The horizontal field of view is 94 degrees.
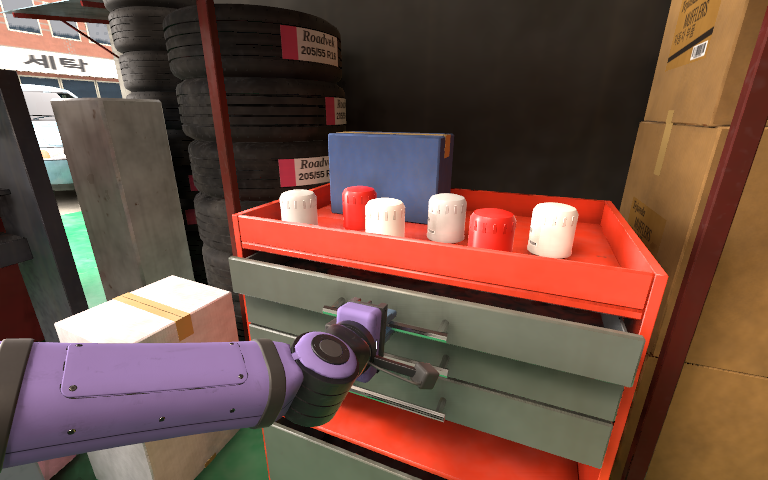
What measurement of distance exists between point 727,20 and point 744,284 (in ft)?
1.81

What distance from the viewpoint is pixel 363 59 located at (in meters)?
1.58

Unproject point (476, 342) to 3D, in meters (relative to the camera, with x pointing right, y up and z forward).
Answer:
(0.140, -0.155, 0.543)

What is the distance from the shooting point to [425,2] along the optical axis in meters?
1.42

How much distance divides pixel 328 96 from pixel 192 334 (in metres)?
0.92

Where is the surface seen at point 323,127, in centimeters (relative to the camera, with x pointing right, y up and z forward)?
(-21.9, 40.7, 130.1)

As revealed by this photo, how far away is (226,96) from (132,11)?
128.1cm

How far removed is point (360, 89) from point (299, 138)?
0.52 meters

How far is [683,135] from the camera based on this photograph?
34.36 inches

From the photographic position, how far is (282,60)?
115.5 centimetres

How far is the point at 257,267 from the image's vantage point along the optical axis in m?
0.67

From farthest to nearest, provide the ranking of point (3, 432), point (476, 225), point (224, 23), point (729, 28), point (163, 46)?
point (163, 46)
point (224, 23)
point (729, 28)
point (476, 225)
point (3, 432)

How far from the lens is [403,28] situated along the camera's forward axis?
1477mm

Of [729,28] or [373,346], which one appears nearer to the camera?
[373,346]

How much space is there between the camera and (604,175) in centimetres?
136.0

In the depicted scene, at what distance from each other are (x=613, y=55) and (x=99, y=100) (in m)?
2.07

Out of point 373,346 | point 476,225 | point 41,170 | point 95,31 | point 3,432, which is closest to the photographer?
point 3,432

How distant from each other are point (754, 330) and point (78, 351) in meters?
1.19

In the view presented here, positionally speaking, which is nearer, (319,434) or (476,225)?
(476,225)

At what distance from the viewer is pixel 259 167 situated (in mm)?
1228

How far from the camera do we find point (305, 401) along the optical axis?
35.2 cm

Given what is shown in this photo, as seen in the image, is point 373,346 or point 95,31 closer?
point 373,346

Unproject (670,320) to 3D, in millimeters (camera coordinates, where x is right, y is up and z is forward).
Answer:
(642, -180, 806)
